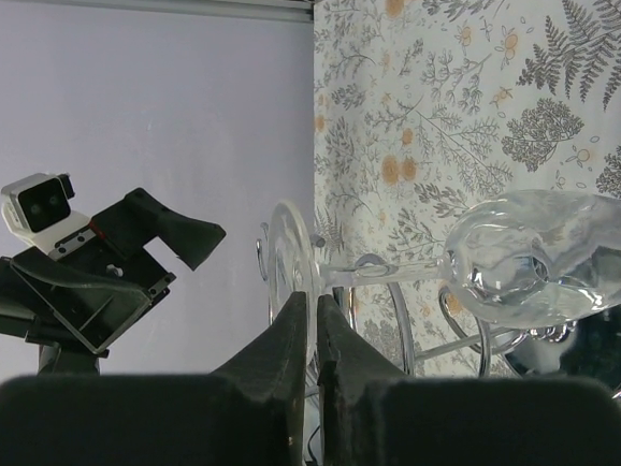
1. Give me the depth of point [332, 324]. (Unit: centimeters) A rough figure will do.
I'd estimate 11 cm.
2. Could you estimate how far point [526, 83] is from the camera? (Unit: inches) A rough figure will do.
Looks like 14 in.
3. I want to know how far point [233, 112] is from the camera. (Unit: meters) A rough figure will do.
Close to 0.76 m.
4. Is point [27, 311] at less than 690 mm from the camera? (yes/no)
Yes.
